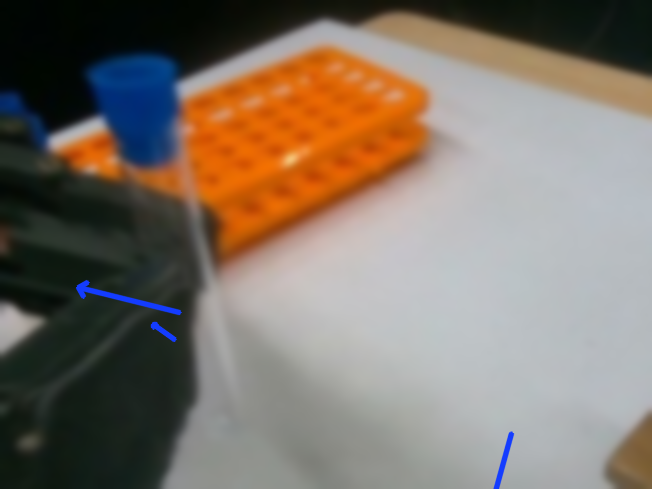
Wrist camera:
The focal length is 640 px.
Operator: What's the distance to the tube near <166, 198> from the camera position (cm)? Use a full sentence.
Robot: In camera coordinates, the tube near <166, 198> has a depth of 14.4 centimetres.
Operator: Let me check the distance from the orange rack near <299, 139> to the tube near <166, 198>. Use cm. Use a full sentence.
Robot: A string stretched from the orange rack near <299, 139> to the tube near <166, 198> would measure 25.7 centimetres.
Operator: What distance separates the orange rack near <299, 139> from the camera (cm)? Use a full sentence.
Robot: By my estimate, the orange rack near <299, 139> is 39.4 centimetres from the camera.
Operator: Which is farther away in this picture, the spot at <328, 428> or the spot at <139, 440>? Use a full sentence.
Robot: Of the spot at <328, 428> and the spot at <139, 440>, the one sitting further away is the spot at <328, 428>.
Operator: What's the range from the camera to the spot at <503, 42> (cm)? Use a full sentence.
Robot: The spot at <503, 42> has a depth from the camera of 61.2 centimetres.
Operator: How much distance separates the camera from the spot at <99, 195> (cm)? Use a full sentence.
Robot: The range from the camera to the spot at <99, 195> is 16.6 centimetres.
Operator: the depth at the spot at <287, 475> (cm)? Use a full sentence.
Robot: In camera coordinates, the spot at <287, 475> has a depth of 26.5 centimetres.
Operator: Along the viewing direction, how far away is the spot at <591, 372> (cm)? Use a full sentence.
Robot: Relative to the camera, the spot at <591, 372> sits at a depth of 27.2 centimetres.
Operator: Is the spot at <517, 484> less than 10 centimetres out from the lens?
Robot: no
